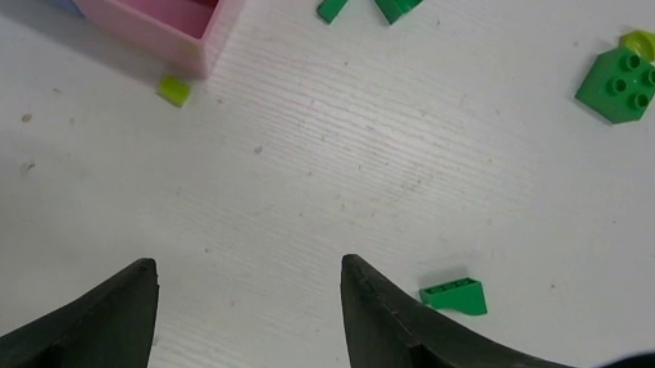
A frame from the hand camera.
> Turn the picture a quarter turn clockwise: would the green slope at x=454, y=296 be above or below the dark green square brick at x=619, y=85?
above
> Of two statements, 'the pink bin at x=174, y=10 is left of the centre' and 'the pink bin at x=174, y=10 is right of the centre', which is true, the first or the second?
the first
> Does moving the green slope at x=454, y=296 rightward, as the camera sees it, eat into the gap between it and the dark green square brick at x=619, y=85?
yes
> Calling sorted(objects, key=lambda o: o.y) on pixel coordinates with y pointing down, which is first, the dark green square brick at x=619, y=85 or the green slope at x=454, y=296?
the dark green square brick
